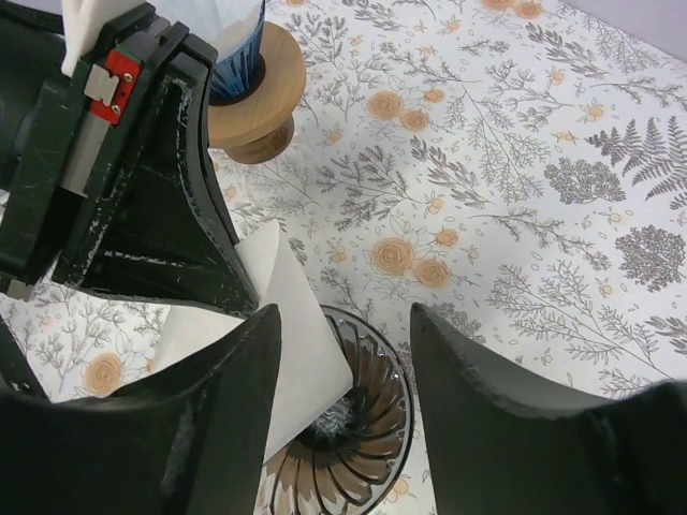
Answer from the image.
Relative to the jaws, the side-to-side position of the wooden stand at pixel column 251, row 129 is 7 cm to the left.
Moving straight along its axis, the tool tip reaches the level of the wooden stand after 19 cm.
